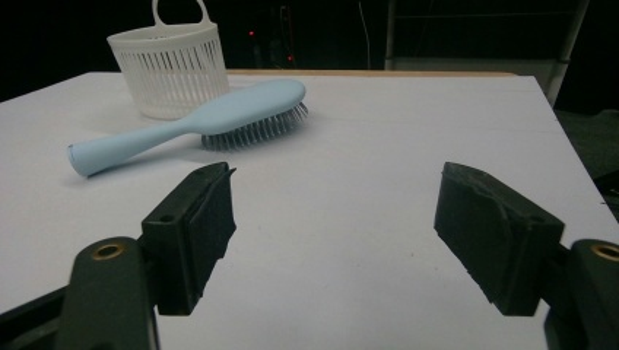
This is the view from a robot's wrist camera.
The spot at (359, 199) is how far from the camera in m?
=> 0.226 m.
The spot at (313, 15) is how far from the camera in m?
=> 1.709 m.
The spot at (335, 232) is how far from the camera in m?
=> 0.200 m.
The spot at (304, 140) is how far from the camera in m?
=> 0.307 m.
The spot at (542, 127) is how far from the camera in m?
=> 0.280 m.
The spot at (288, 183) is how far from the camera in m?
=> 0.250 m.
So how far away from us is the spot at (181, 232) in this picture in m?
=> 0.069 m.
